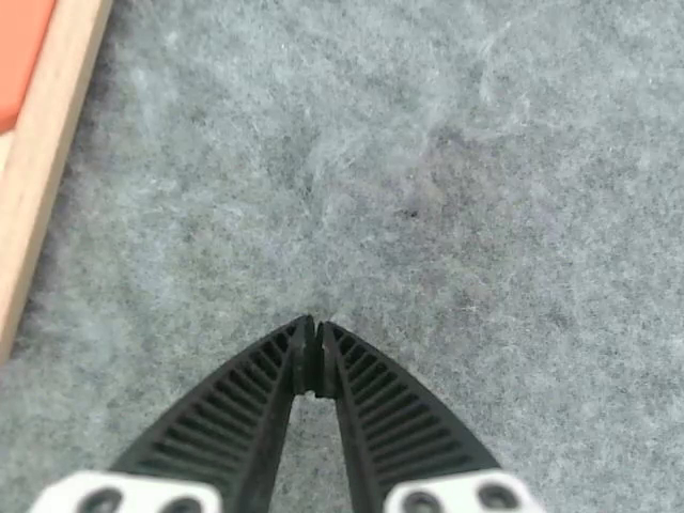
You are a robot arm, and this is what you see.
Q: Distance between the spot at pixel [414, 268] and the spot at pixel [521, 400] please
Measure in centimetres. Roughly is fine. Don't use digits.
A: Six centimetres
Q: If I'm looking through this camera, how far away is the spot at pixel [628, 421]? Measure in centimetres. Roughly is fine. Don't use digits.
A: Seventeen centimetres
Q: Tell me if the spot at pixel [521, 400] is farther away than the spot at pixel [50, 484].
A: Yep
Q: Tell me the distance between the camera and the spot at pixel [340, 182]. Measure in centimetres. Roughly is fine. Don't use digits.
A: Fifteen centimetres
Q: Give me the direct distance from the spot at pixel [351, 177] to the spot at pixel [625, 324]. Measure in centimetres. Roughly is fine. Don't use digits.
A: Eleven centimetres
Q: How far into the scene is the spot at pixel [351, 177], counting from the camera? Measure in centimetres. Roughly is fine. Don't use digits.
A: Fifteen centimetres
